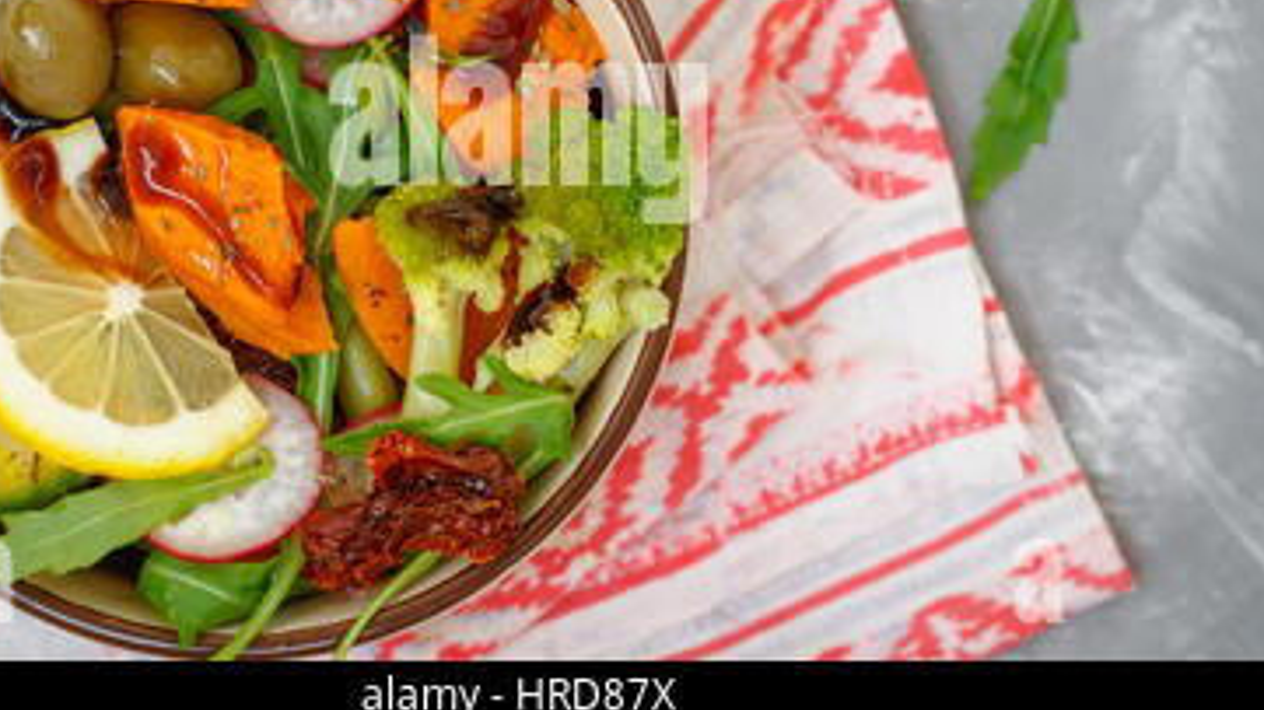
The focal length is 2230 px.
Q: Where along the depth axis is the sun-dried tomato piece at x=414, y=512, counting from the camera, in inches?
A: 13.1
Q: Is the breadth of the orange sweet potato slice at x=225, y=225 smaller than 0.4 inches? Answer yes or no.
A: no
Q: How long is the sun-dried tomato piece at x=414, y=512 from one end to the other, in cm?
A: 3.4
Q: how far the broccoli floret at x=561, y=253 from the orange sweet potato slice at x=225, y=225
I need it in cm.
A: 5.0
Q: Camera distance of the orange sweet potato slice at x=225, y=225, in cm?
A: 33.3
